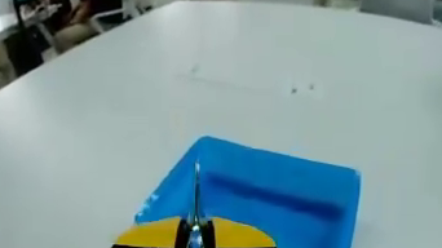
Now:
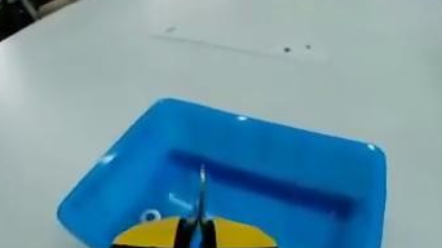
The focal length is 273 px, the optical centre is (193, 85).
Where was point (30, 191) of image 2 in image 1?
[87, 208]
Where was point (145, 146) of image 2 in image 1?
[187, 171]
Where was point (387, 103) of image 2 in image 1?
[374, 134]
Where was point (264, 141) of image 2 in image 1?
[274, 167]
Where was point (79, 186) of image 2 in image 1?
[144, 201]
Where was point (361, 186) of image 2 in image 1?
[345, 198]
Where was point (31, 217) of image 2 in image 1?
[91, 228]
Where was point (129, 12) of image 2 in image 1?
[153, 49]
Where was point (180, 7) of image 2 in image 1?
[199, 46]
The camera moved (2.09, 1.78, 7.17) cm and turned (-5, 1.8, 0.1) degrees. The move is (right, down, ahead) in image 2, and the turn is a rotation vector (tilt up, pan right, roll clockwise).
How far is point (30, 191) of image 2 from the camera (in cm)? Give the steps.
Same point in image 1: (87, 208)
Lens distortion: too large to triangulate
Depth by eye ≈ 20.2 cm
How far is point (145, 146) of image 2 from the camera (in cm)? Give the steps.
Same point in image 1: (187, 171)
Lens distortion: small
Corrected for the turn = (187, 171) rotated by (5, -1.8, -0.1) degrees = (179, 146)
Shift in x = 179 − 145 = 34 px
Pixels from centre = 179 − 193 = -14 px
Depth = (focal length × move right − pixels from centre × move ahead) ÷ shift = (273 × 2.09 − (-14) × 7.17) ÷ 34 = (570.57 − (-100.38)) ÷ 34 = 670.95 ÷ 34 = 19.7 cm
